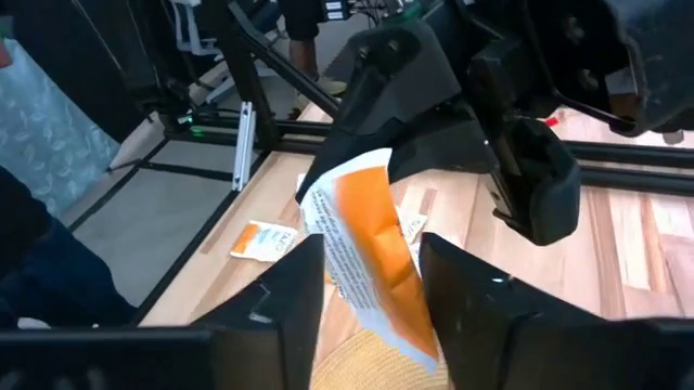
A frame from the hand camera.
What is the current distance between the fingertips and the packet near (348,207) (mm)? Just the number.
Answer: 18
